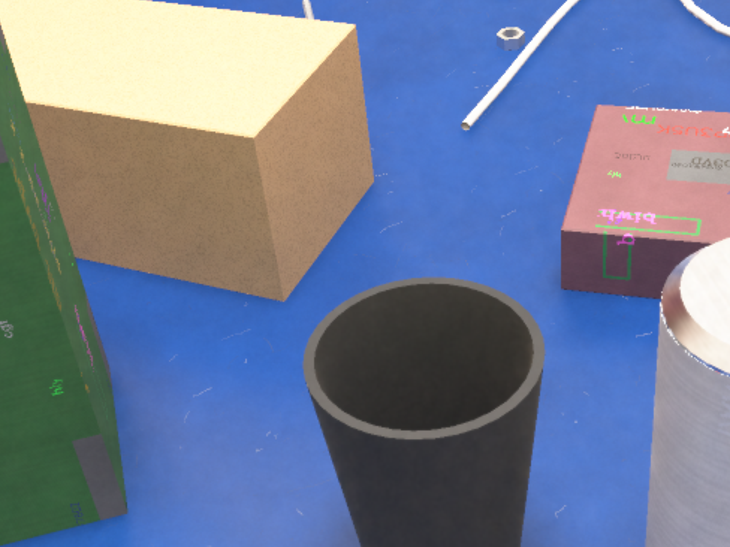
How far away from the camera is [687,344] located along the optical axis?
0.887 ft

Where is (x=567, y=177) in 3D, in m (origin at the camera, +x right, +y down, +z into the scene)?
(0.091, -0.043, 0.556)

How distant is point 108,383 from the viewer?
0.463 meters

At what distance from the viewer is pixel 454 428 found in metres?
0.309

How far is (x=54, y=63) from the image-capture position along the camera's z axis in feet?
1.705

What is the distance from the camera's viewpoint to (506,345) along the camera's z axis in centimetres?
35.2

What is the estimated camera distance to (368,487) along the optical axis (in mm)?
330

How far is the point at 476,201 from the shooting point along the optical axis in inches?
21.62

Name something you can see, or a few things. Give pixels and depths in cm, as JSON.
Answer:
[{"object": "box", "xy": [715, 190], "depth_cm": 48.4}, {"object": "cup", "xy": [437, 481], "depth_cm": 32.0}]

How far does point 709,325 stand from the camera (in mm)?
269

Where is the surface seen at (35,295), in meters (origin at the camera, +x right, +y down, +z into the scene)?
(-0.096, 0.006, 0.362)
